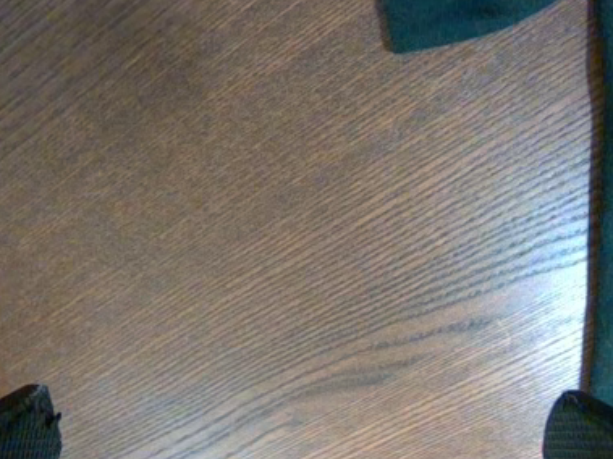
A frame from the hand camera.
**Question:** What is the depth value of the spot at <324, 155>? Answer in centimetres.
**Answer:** Close to 20.8 centimetres.

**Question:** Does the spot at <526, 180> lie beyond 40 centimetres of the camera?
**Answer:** no

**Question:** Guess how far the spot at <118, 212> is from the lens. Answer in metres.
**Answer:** Its depth is about 0.221 metres.

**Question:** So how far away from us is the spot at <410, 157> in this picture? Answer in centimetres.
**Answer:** Around 20.6 centimetres.

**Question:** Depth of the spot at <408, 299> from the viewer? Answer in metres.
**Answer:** Close to 0.222 metres.

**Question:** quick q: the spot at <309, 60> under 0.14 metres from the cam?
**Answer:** no

